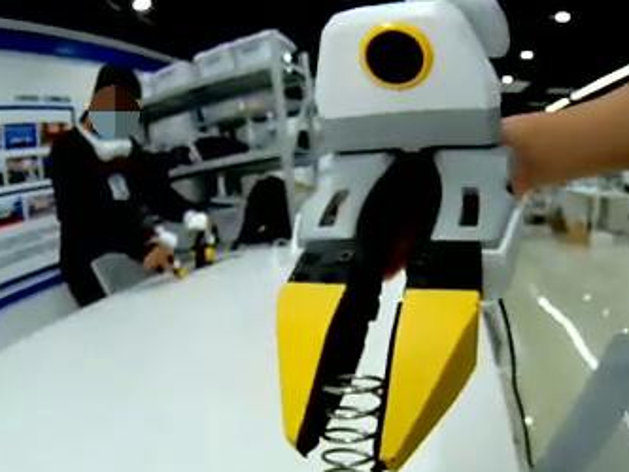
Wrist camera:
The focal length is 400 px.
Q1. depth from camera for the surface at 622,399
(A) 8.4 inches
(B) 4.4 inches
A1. (A)

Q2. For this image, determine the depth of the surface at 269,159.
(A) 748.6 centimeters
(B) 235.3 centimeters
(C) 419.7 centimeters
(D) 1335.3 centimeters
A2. (B)

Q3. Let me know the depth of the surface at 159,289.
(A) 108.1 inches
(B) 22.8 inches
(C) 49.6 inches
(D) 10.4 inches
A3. (C)

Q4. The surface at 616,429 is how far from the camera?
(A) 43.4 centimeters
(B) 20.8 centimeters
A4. (B)

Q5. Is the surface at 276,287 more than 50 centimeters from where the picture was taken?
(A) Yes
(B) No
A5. (A)

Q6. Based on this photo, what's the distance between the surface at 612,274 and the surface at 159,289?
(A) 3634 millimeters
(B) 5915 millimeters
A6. (A)

